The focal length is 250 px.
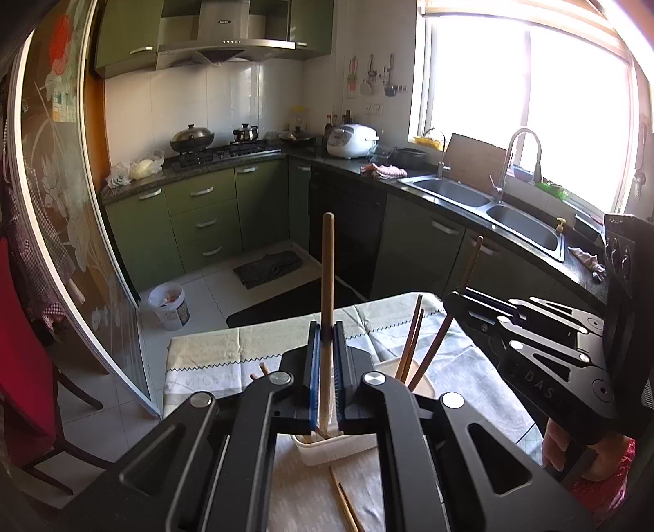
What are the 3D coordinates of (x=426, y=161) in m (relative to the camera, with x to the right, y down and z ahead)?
(0.643, -0.675, 1.399)

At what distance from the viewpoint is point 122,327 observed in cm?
92.8

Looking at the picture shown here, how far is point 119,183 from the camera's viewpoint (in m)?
1.151

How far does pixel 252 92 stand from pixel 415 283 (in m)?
1.957

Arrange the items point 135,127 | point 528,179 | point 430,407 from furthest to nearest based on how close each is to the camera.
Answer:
point 135,127, point 528,179, point 430,407

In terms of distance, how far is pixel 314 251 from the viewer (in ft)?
5.992

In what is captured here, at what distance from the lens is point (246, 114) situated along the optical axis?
1.768 m

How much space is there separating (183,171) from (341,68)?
4.809 feet

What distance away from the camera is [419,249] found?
3.465 ft

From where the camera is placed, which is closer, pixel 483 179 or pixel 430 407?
pixel 430 407

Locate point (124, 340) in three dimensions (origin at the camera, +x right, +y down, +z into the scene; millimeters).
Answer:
(-965, 349, 893)

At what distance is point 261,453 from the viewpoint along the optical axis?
0.150ft

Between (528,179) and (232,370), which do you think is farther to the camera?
(528,179)

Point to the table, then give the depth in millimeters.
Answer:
(228, 352), 428 millimeters

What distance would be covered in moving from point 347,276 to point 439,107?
1306 mm

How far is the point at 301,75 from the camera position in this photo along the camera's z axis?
72.42 inches

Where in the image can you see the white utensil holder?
(327, 448)

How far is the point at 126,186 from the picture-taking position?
1146mm

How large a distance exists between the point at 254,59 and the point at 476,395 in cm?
240.1
